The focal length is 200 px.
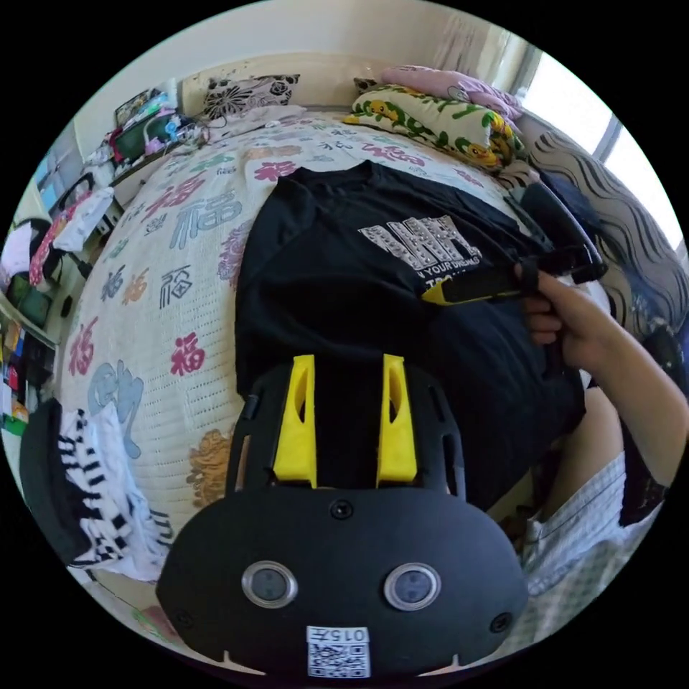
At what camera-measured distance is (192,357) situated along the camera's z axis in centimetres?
20.3

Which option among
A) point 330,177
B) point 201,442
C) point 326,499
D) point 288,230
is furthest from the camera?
point 330,177

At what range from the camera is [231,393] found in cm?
19.9

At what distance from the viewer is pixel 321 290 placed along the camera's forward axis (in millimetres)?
216

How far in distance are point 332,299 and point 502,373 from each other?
0.823ft

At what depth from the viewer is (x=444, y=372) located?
223 millimetres

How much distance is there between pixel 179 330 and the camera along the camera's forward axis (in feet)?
0.69

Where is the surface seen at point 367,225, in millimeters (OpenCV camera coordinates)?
(37, -217, 307)

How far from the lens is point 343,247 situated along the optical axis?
27.3 centimetres

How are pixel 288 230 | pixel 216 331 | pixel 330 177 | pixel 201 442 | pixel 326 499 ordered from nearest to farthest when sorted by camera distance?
1. pixel 326 499
2. pixel 201 442
3. pixel 216 331
4. pixel 288 230
5. pixel 330 177

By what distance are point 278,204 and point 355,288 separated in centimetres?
25.5

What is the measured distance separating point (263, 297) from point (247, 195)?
1.011ft

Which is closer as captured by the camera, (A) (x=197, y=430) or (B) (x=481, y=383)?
(A) (x=197, y=430)

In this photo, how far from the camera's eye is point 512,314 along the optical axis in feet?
0.90

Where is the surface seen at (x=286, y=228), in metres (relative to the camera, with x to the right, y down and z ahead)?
(-0.097, -0.197, 0.280)

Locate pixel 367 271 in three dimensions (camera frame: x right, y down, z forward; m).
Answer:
(0.028, -0.105, 0.253)

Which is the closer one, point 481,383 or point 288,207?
point 481,383

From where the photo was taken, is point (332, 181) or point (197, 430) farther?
point (332, 181)

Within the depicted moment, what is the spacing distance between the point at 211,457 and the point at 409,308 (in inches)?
11.16

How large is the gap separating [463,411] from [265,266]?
12.38 inches

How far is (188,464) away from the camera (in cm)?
16.2

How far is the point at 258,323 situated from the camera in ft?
0.64

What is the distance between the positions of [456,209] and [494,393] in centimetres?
39.6
